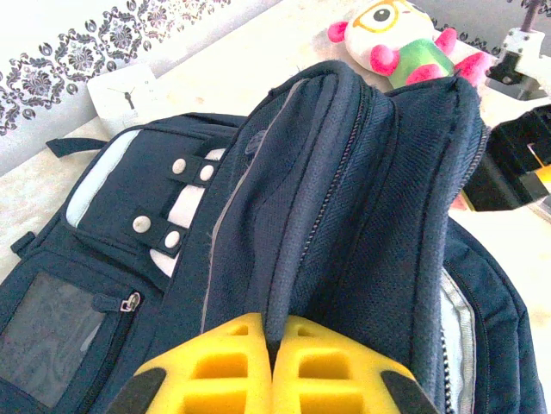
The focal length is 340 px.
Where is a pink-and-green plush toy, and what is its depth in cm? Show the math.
Location: (387, 38)
Endpoints: (389, 79), (430, 18)
Apparent span = sqrt((430 - 389)^2 + (79 - 18)^2) = 73 px
Physical span: about 9.7 cm
Depth = focal length * physical span / apparent span = 340 * 9.7 / 73 = 45.2 cm
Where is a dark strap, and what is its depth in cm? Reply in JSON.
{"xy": [62, 147], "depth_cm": 41.8}
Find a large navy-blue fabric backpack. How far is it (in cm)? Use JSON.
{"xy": [303, 207], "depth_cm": 8.4}
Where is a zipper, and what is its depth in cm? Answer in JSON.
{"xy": [356, 125], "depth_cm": 9.7}
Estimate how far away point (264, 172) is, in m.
0.122
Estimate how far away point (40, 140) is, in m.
0.437
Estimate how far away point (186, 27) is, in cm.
49.9
